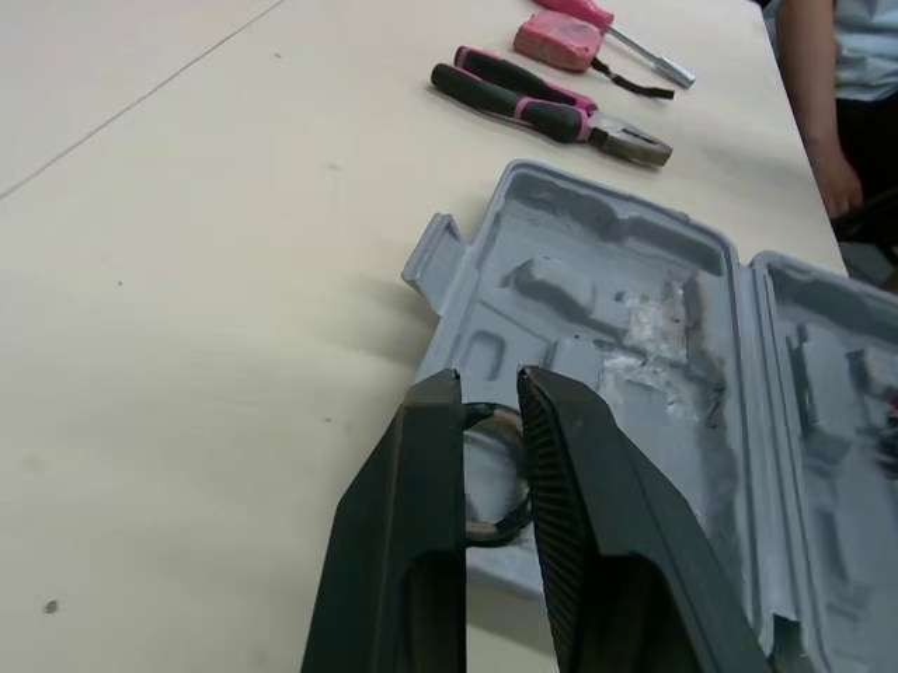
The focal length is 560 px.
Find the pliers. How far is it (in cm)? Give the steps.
Position in the image: (491, 84)
Edge pixels: (440, 63), (667, 160)
Apparent size = sqrt((667 - 440)^2 + (160 - 63)^2) = 247 px
Actual size: about 15.7 cm
Depth = focal length * actual size / apparent size = 560 * 15.7 / 247 = 35.6 cm
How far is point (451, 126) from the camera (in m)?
0.332
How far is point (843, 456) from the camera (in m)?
0.213
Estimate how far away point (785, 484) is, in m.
0.193
